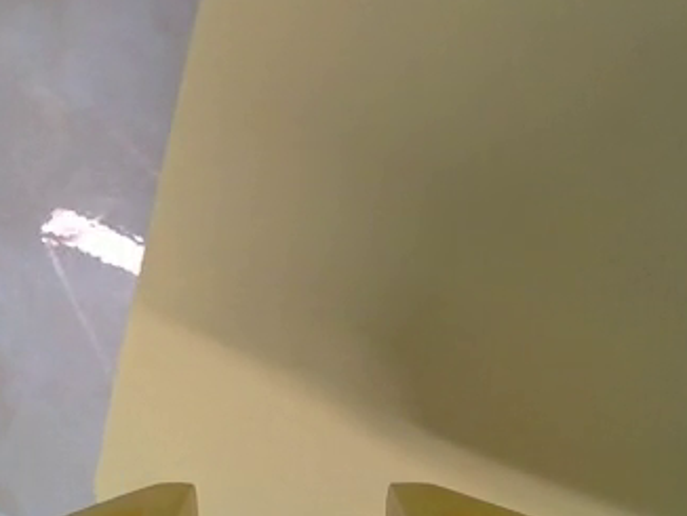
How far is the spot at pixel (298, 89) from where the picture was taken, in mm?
99 mm
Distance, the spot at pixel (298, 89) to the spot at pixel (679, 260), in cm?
4.6 cm
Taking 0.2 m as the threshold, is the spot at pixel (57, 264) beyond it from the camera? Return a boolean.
false
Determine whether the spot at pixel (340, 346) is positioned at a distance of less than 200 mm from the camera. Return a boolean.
true
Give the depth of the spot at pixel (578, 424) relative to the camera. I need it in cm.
10.0 cm
